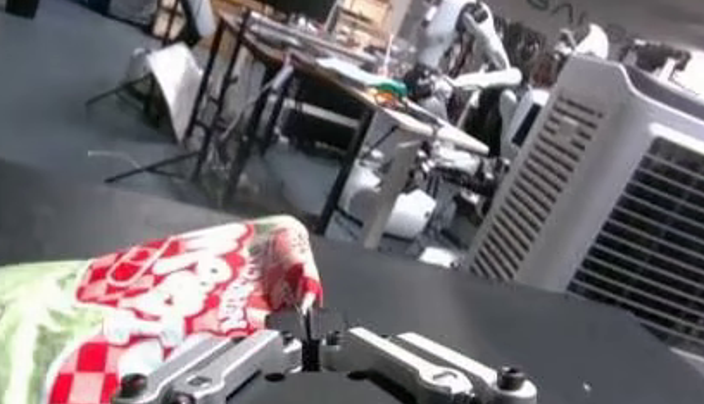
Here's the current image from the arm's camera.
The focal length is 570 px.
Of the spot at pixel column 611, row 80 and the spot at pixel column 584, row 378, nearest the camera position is the spot at pixel column 584, row 378.
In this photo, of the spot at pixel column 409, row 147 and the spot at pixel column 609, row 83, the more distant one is the spot at pixel column 409, row 147.
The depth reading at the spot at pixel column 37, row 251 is 41 centimeters.
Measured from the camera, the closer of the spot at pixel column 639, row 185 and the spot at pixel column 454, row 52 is the spot at pixel column 639, row 185.
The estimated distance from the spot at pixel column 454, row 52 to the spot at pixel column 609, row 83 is 166 centimeters.
